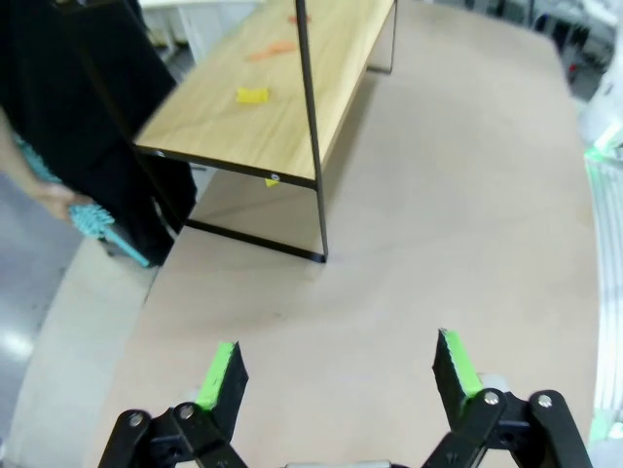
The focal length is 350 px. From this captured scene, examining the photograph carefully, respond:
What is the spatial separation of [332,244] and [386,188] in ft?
0.373

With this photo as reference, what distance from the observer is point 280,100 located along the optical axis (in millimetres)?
335

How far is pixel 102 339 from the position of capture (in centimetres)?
127.8

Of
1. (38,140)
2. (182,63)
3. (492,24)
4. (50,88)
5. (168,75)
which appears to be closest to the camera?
(50,88)

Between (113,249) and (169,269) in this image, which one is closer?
(169,269)

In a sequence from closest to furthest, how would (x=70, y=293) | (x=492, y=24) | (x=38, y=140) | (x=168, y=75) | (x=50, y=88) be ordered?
(x=50, y=88)
(x=38, y=140)
(x=168, y=75)
(x=492, y=24)
(x=70, y=293)

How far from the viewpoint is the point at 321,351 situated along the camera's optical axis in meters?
0.378

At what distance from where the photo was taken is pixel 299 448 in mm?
328

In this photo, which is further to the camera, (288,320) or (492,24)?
(492,24)

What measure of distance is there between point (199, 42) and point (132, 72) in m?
1.516

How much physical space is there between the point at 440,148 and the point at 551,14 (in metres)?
1.580

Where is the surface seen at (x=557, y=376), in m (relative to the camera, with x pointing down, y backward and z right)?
(0.168, -0.340, 0.296)

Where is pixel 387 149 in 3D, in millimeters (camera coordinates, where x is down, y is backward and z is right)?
(-135, -511, 107)

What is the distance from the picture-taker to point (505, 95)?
22.56 inches

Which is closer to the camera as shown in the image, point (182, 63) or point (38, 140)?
point (38, 140)

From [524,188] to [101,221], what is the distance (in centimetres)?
79.6

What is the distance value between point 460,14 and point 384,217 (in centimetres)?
68.3

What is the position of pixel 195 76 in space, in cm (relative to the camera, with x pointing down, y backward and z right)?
(-19.2, -36.9, -14.3)

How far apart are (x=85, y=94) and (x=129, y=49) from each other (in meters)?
0.111

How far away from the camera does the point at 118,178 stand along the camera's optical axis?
63.8 cm

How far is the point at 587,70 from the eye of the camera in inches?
78.52

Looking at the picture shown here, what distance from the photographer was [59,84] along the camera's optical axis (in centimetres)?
43.2

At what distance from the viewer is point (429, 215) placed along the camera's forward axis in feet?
1.489
